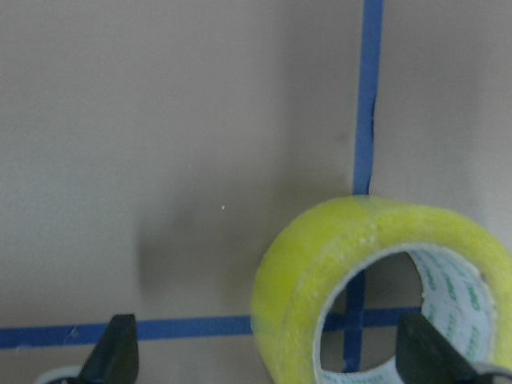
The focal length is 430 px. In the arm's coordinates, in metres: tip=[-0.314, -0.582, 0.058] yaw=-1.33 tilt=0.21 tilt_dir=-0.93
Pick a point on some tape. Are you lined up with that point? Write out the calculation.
Tape: at (302, 277)
Spot straight below the gripper: (240, 287)
Gap right in the image ≈ 0.016 m
Gap up in the image ≈ 0.016 m
Image right, in the arm's axes = (cos(yaw), sin(yaw)) = (cos(-1.33), sin(-1.33)) = (0.238, -0.971)
Image up, in the arm's axes = (-sin(yaw), cos(yaw)) = (0.971, 0.238)
Move = gap right · image right + gap up · image up = 0.016 · (0.238, -0.971) + 0.016 · (0.971, 0.238) = (0.019, -0.012) m
Target = tip + move = (-0.314, -0.582) + (0.019, -0.012) = (-0.295, -0.594) m
Distance to move = √(0.019² + (-0.012)²) = 0.022 m
Lined up (within 0.02 m)? 0.022 ≥ 0.02, so no
